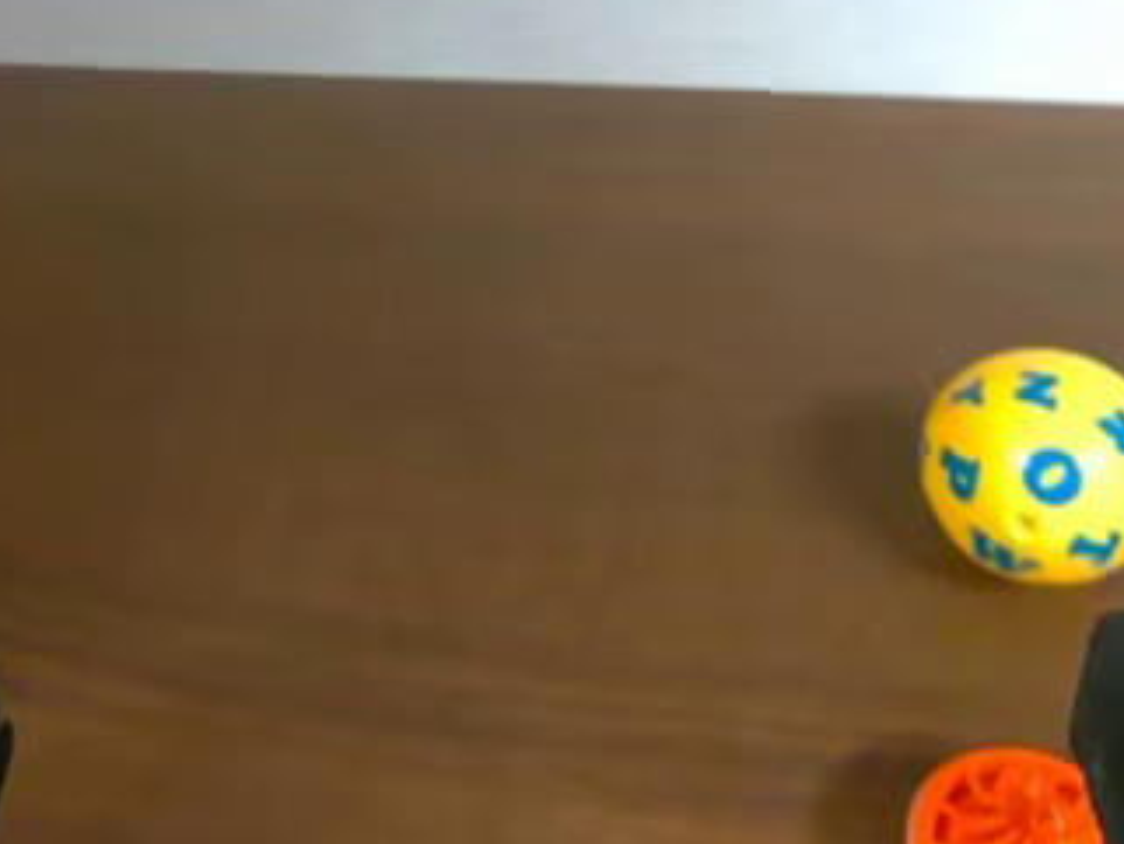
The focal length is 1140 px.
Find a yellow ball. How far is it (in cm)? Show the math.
Location: (1048, 460)
Endpoints: (1048, 351), (1048, 583)
Size in pixels = 583 - 351 = 232 px
True size ~ 6.0 cm
Distance = focal length * true size / size in pixels = 1140 * 6.0 / 232 = 29.5 cm
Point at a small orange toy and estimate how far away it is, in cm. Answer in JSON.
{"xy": [1003, 831], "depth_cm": 23.5}
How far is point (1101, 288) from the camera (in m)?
0.447
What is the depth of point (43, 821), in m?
0.275
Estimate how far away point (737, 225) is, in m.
0.502
